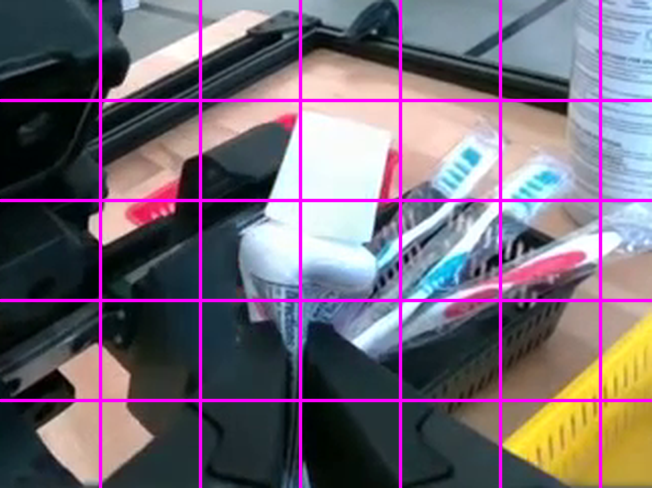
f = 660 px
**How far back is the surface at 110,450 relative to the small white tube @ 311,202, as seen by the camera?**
approximately 24.0 centimetres

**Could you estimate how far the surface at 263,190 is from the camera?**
approximately 18.2 centimetres

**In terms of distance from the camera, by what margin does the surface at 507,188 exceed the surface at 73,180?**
approximately 22.1 centimetres

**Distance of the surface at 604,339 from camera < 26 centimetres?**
no

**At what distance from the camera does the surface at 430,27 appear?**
approximately 287.8 centimetres

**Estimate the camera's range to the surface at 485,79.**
approximately 58.5 centimetres

